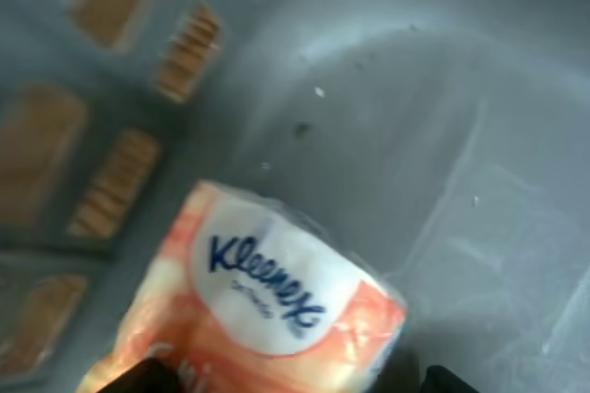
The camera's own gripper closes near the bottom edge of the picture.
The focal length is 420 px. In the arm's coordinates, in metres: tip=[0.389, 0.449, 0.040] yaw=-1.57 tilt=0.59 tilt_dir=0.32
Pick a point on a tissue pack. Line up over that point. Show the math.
Tissue pack: at (267, 299)
Where the gripper would land: (291, 384)
Offset right in the picture: about -0.002 m
Offset up in the picture: about 0.020 m
Picture right, in the arm's axes = (cos(yaw), sin(yaw)) = (cos(-1.57), sin(-1.57)) = (0.001, -1.000)
Picture up, in the arm's axes = (-sin(yaw), cos(yaw)) = (1.000, 0.001)
Move = offset right * picture right + offset up * picture up = -0.002 * (0.001, -1.000) + 0.020 * (1.000, 0.001) = (0.020, 0.002) m
Goal = tip + move = (0.389, 0.449) + (0.020, 0.002) = (0.409, 0.451) m
Distance to move = sqrt(0.020^2 + 0.002^2) = 0.02010 m
Lined up to begin with (within 0.02 m)? 0.02010 >= 0.02, so no
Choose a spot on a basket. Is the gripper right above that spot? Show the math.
Basket: at (555, 195)
Where the gripper would land: (291, 384)
Offset right in the picture: about 0.060 m
Offset up in the picture: about 0.044 m
Picture right, in the arm's axes = (cos(yaw), sin(yaw)) = (cos(-1.57), sin(-1.57)) = (0.001, -1.000)
Picture up, in the arm's axes = (-sin(yaw), cos(yaw)) = (1.000, 0.001)
Move = offset right * picture right + offset up * picture up = 0.060 * (0.001, -1.000) + 0.044 * (1.000, 0.001) = (0.044, -0.060) m
Goal = tip + move = (0.389, 0.449) + (0.044, -0.060) = (0.433, 0.389) m
Distance to move = sqrt(0.044^2 + (-0.060)^2) = 0.074 m
Lined up (within 0.02 m)? 0.074 >= 0.02, so no
